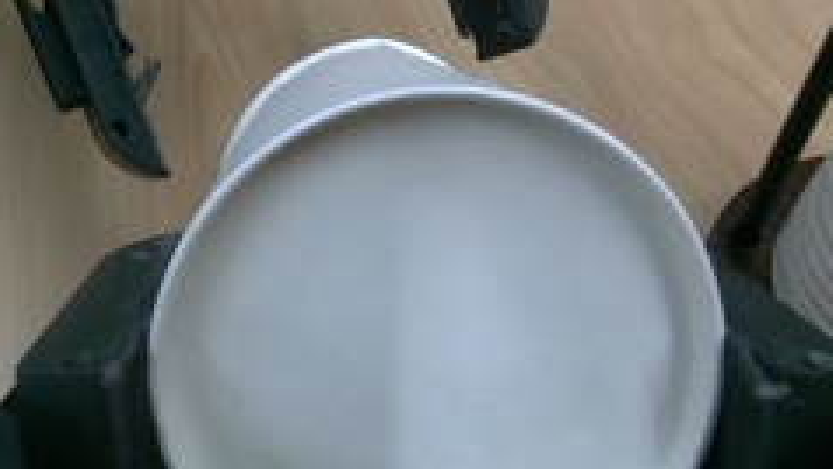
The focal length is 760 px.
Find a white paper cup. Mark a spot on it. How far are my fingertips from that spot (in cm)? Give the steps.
Where the fingertips would meet: at (401, 292), depth ≈ 11.2 cm
White paper cup: at (439, 323), depth ≈ 7.7 cm
Forward = object depth − fingertip depth = 7.7 − 11.2 = -3.5 cm
Right of the fingertips ≈ 0.1 cm
Down from the fingertips ≈ 0.1 cm
Distance = √(forward² + right² + down²) = √((-3.5)² + 0.1² + 0.1²) = 3.5 cm
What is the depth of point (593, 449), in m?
0.080
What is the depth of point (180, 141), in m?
0.274
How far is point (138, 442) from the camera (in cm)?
7.6
